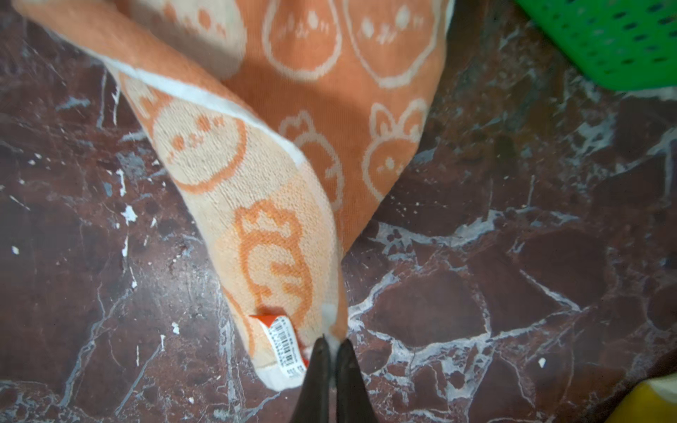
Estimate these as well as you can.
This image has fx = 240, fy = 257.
Input: distance from camera to point (x=576, y=93)?
(A) 2.9 inches
(B) 6.2 inches
Output: (B) 6.2 inches
Input: Camera-to-point (x=352, y=120) range?
(A) 5.4 inches
(B) 2.5 inches
(C) 11.3 inches
Output: (A) 5.4 inches
Input: Is point (x=481, y=16) more than 9.7 inches from where the picture was taken?
(A) No
(B) Yes
Output: (A) No
Input: Can you estimate how far point (x=481, y=16) is from point (x=576, y=93)?
(A) 3.1 inches
(B) 0.8 inches
(C) 1.6 inches
Output: (A) 3.1 inches
Input: is point (x=513, y=97) further away than 9 inches from cam
(A) Yes
(B) No
Output: (B) No
Input: How far is point (x=420, y=228) from where the picture was taken?
(A) 14.0 inches
(B) 29.8 inches
(C) 6.6 inches
(D) 63.3 inches
Output: (C) 6.6 inches
Input: Tell me how far it is between point (x=352, y=120) and point (x=544, y=111).
(A) 9.1 inches
(B) 5.3 inches
Output: (B) 5.3 inches
